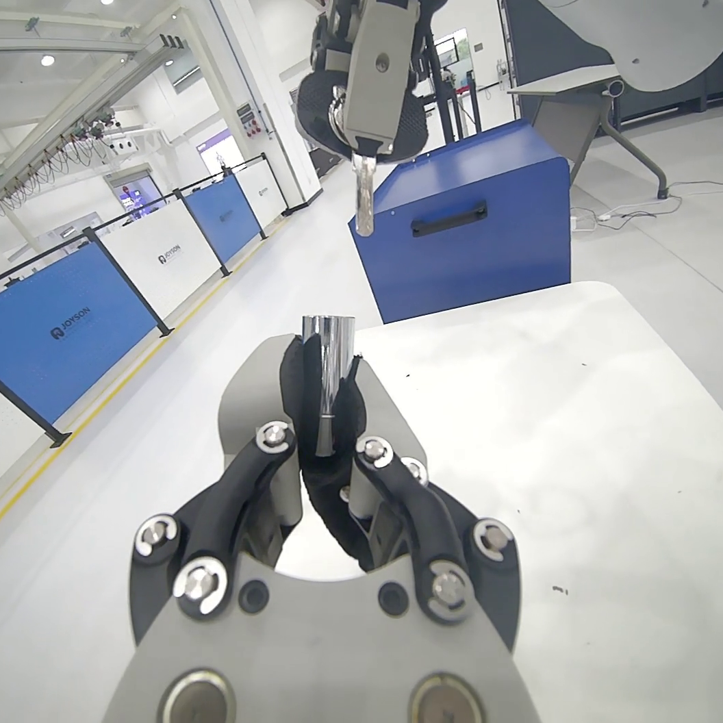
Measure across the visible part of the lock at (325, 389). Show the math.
Real size ≈ 4.8 cm
Edges: (323, 452), (329, 316)
Size in the image = √((329 - 323)² + (452 - 316)²) = 136 px
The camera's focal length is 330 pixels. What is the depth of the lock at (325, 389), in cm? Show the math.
Distance = focal length · real size / size in the image = 330 · 4.8 / 136 = 11.6 cm
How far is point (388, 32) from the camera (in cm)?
11.7
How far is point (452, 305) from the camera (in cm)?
71.9
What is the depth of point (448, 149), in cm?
102.9
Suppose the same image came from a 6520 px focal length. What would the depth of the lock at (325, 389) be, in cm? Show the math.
Distance = focal length · real size / size in the image = 6520 · 4.8 / 136 = 230.1 cm
